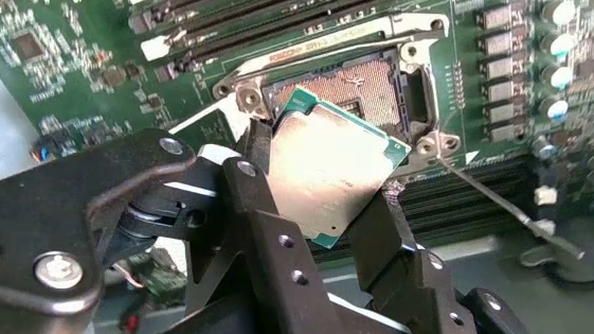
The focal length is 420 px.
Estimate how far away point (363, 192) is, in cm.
15.0
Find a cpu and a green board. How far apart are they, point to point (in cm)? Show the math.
Cpu: at (329, 173), depth: about 14.6 cm
Green board: at (54, 14), depth: about 17.2 cm
Difference across the image: about 13.0 cm
Depth difference = 17.2 - 14.6 = 2.6 cm
Straight-line distance = sqrt(difference across the image^2 + depth difference^2) = sqrt(13.0^2 + 2.6^2) = 13.3 cm
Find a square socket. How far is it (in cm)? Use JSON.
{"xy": [356, 86], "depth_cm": 18.2}
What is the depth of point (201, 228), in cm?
10.6
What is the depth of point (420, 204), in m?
0.216
